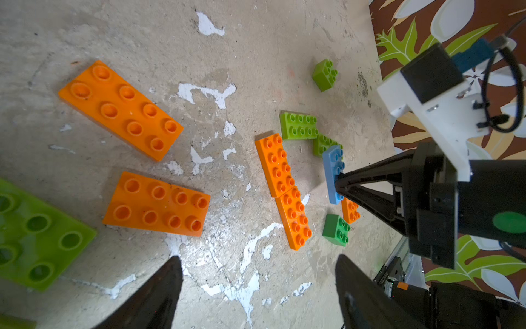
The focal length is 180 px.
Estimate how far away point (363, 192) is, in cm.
20.9
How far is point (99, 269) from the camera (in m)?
0.11
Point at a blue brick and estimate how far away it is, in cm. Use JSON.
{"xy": [334, 171], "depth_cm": 22.6}
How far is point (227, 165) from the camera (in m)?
0.18
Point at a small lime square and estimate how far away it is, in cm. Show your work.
Position in the image: (324, 74)
Edge pixels: (318, 63), (332, 87)
Size in the image = sqrt((332 - 318)**2 + (87 - 63)**2) = 28 px
Actual size ~ 4.2 cm
Depth = focal length * actual size / size in the image = 180 * 4.2 / 28 = 27.0 cm
